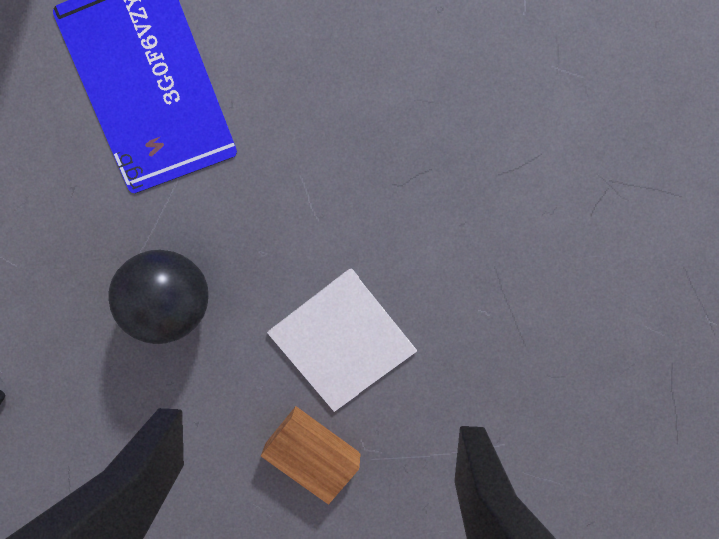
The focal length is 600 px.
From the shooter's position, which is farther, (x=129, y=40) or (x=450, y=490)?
(x=450, y=490)

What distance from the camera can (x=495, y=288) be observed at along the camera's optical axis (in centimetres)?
28.2

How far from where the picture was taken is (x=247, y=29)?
262 mm

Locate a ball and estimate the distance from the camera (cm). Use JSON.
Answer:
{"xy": [158, 296], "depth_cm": 24.7}

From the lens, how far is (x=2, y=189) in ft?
0.924

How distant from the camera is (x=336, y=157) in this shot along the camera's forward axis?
0.892 feet

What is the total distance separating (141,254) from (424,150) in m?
0.132

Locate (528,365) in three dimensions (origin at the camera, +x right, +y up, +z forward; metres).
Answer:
(0.081, -0.046, 0.289)

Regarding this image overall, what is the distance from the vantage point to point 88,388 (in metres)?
0.302

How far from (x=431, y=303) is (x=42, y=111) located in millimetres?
198

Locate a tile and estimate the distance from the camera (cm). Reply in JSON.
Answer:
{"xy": [342, 340], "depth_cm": 28.8}

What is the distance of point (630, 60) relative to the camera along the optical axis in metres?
0.258

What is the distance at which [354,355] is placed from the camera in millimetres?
289

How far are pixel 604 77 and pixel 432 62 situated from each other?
2.91 inches

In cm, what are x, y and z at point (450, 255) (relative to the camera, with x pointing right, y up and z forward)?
(4.2, 0.7, 27.9)

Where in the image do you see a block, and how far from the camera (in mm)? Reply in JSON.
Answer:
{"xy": [312, 455], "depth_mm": 289}

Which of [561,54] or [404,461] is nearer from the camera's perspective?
[561,54]

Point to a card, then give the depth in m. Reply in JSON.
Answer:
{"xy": [146, 87], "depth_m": 0.268}

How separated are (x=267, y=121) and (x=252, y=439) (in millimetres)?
156

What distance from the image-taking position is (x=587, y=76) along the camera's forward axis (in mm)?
260

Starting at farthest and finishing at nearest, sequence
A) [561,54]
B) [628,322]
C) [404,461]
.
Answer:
[404,461] → [628,322] → [561,54]
